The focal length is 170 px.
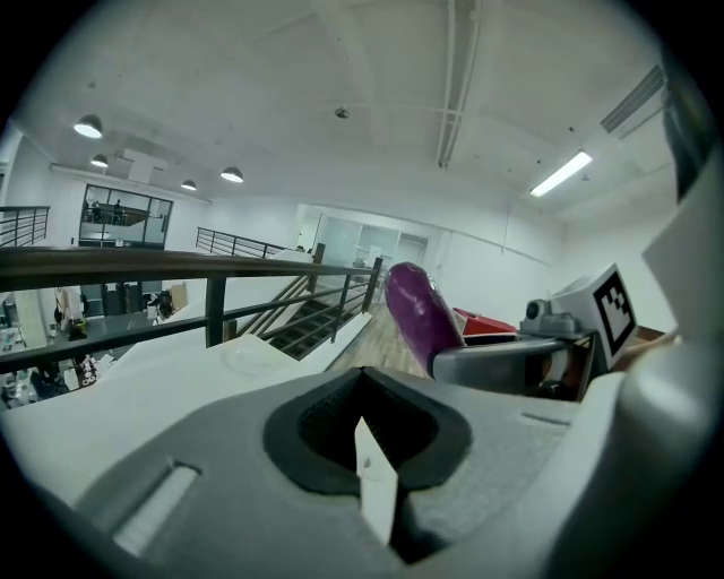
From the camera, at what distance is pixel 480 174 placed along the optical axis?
2.732 meters

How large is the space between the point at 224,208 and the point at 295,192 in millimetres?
3705

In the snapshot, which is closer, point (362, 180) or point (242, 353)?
point (242, 353)

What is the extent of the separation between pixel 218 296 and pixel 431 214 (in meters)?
3.549

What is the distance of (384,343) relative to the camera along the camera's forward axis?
105.47 inches

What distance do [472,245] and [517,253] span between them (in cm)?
101.8

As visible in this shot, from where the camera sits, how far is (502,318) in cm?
294.2

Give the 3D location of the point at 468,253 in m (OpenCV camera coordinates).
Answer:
(2.123, -0.666, 3.043)

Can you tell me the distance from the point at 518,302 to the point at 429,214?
8.612ft

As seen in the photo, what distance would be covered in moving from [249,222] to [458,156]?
5981mm

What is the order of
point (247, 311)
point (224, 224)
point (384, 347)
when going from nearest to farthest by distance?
point (247, 311) → point (384, 347) → point (224, 224)

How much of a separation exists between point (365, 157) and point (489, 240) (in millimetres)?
3144

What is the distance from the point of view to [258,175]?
392.6cm

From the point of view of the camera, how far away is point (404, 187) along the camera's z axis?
10.423 feet

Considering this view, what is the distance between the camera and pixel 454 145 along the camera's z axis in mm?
2231

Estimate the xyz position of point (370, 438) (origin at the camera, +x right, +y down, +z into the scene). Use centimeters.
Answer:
(1.9, 35.0, 31.9)

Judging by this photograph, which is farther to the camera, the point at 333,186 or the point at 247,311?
the point at 333,186

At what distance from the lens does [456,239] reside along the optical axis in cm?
307.9

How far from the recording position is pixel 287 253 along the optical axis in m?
3.129

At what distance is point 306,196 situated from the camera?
375.3cm

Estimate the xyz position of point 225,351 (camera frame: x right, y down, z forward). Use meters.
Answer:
(-0.437, 0.206, 0.444)

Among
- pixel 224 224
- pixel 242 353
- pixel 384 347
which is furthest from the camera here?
pixel 224 224

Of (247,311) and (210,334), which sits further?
(247,311)
